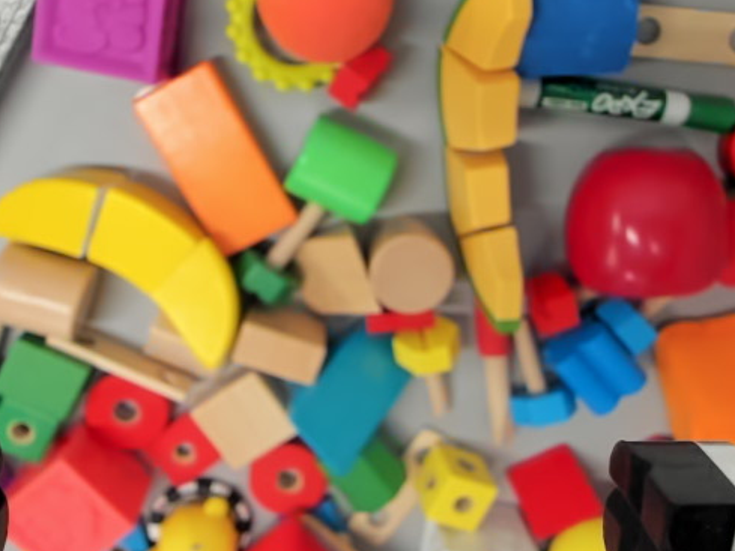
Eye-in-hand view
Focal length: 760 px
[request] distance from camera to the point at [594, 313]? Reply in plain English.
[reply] The distance between the lens and the point at [594, 313] is 42.9 centimeters.
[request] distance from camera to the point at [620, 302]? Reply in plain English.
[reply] The distance between the lens and the point at [620, 302] is 41.7 centimeters.
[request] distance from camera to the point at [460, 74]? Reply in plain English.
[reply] The distance between the lens and the point at [460, 74] is 36.2 centimeters.
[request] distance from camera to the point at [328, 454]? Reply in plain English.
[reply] The distance between the lens and the point at [328, 454] is 39.4 centimeters.
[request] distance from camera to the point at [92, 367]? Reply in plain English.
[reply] The distance between the lens and the point at [92, 367] is 41.0 centimeters.
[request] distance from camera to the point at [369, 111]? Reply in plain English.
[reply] The distance between the lens and the point at [369, 111] is 39.7 centimeters.
